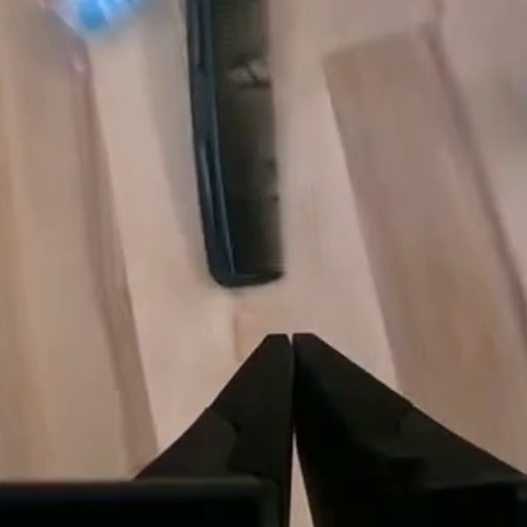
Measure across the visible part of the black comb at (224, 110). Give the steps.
Physical size: about 2.8 cm
Opposite edges: (192, 113), (272, 108)
Size in pixels = sqrt((272 - 192)^2 + (113 - 108)^2) = 80 px
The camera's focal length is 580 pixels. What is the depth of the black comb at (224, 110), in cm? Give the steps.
Distance = focal length * physical size / size in pixels = 580 * 2.8 / 80 = 20.3 cm
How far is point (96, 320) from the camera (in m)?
0.218
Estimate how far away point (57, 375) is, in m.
0.220
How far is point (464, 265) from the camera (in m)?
0.182
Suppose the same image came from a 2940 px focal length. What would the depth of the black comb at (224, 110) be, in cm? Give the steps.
Distance = focal length * physical size / size in pixels = 2940 * 2.8 / 80 = 102.9 cm
